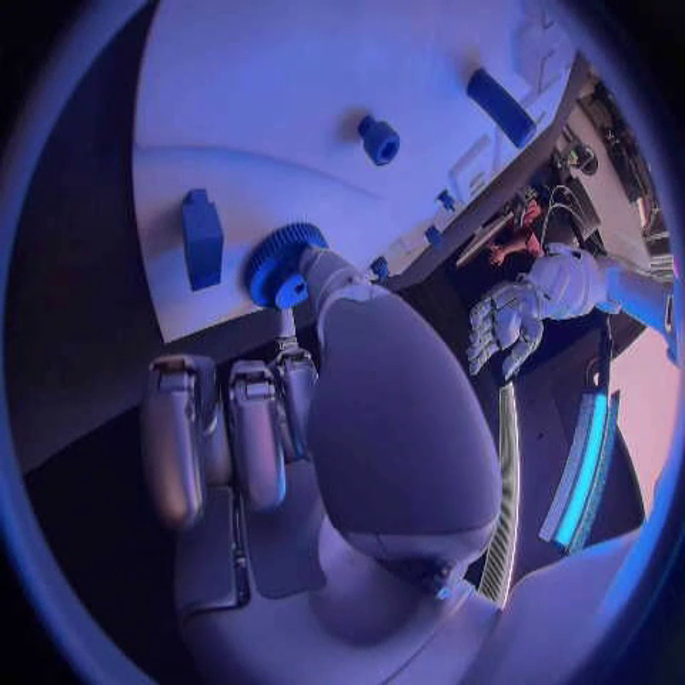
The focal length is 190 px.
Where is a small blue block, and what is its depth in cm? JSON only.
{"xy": [203, 236], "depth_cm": 4.8}
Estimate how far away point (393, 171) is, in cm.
10.0
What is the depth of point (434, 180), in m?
0.139
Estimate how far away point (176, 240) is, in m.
0.062
